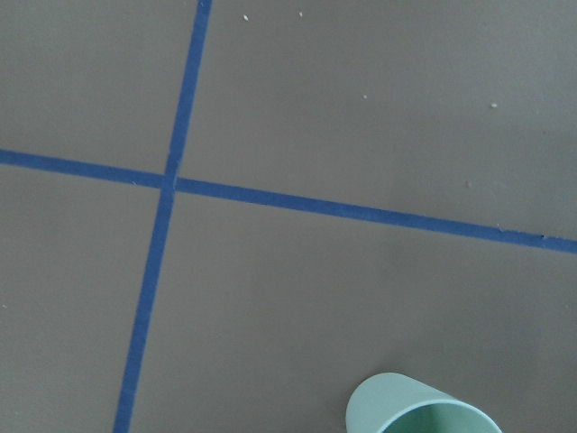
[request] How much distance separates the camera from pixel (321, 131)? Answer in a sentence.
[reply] The estimated depth of pixel (321, 131) from the camera is 30.8 cm.
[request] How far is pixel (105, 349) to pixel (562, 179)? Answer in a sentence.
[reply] The Euclidean distance from pixel (105, 349) to pixel (562, 179) measures 35.6 cm.
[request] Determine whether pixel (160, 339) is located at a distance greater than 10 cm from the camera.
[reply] yes
